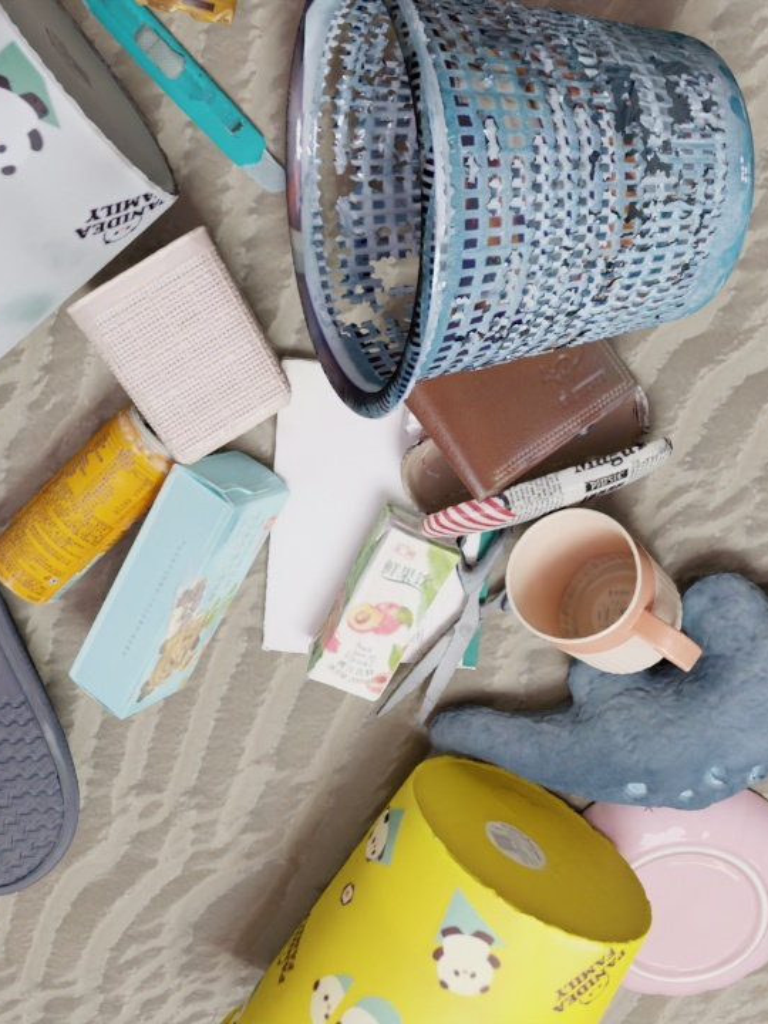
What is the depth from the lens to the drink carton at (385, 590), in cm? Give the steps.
Opposite edges: (412, 514), (323, 684)
Real size across the line of sight ≈ 12.5 cm
Size in the image = √((412 − 323)² + (684 − 514)²) = 192 px
Focal length ≈ 1310 px
Distance from the camera = focal length × real size / size in the image = 1310 × 12.5 / 192 = 85.3 cm
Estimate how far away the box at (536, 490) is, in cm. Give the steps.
Opposite edges: (395, 522), (672, 450)
Real size across the line of sight ≈ 17.4 cm
Size in the image = √((672 − 395)² + (522 − 450)²) = 286 px
Distance from the camera = focal length × real size / size in the image = 1310 × 17.4 / 286 = 79.7 cm
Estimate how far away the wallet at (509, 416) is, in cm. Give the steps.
Opposite edges: (401, 467), (646, 403)
Real size across the line of sight ≈ 14.9 cm
Size in the image = √((646 − 401)² + (467 − 403)²) = 253 px
Distance from the camera = focal length × real size / size in the image = 1310 × 14.9 / 253 = 77.2 cm
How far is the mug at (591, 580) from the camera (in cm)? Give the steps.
Opposite edges: (541, 518), (685, 671)
Real size across the line of sight ≈ 12.9 cm
Size in the image = √((685 − 541)² + (671 − 518)²) = 210 px
Distance from the camera = focal length × real size / size in the image = 1310 × 12.9 / 210 = 80.5 cm
